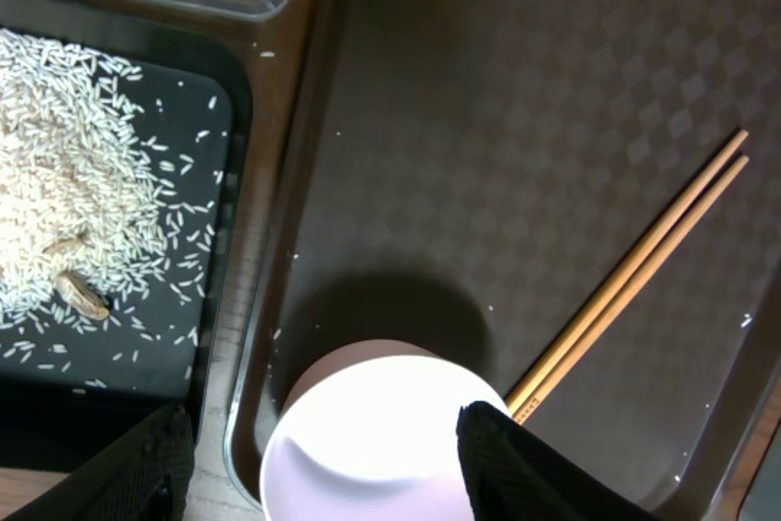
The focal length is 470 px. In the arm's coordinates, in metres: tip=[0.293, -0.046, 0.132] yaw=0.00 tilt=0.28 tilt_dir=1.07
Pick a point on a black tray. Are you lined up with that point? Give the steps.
Black tray: at (44, 427)
Spot straight below the gripper: (280, 271)
Error right in the image ≈ -0.111 m
Error up in the image ≈ -0.070 m
Image right, in the arm's axes = (cos(yaw), sin(yaw)) = (cos(0.00), sin(0.00)) = (1.000, 0.000)
Image up, in the arm's axes = (-sin(yaw), cos(yaw)) = (0.000, 1.000)
Move = error right × image right + error up × image up = -0.111 × (1.000, 0.000) + (-0.070) × (0.000, 1.000) = (-0.111, -0.070) m
New position = tip + move = (0.293, -0.046) + (-0.111, -0.070) = (0.182, -0.116) m
Length of the move = √((-0.111)² + (-0.070)²) = 0.131 m
Lined up (within 0.02 m)? 0.131 ≥ 0.02, so no
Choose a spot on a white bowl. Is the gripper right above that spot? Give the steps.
White bowl: at (362, 460)
Spot straight below the gripper: (280, 271)
Error right in the image ≈ 0.045 m
Error up in the image ≈ -0.108 m
Image right, in the arm's axes = (cos(yaw), sin(yaw)) = (cos(0.00), sin(0.00)) = (1.000, 0.000)
Image up, in the arm's axes = (-sin(yaw), cos(yaw)) = (0.000, 1.000)
Move = error right × image right + error up × image up = 0.045 × (1.000, 0.000) + (-0.108) × (0.000, 1.000) = (0.045, -0.108) m
New position = tip + move = (0.293, -0.046) + (0.045, -0.108) = (0.338, -0.154) m
Length of the move = √(0.045² + (-0.108)²) = 0.117 m
Lined up (within 0.02 m)? 0.117 ≥ 0.02, so no
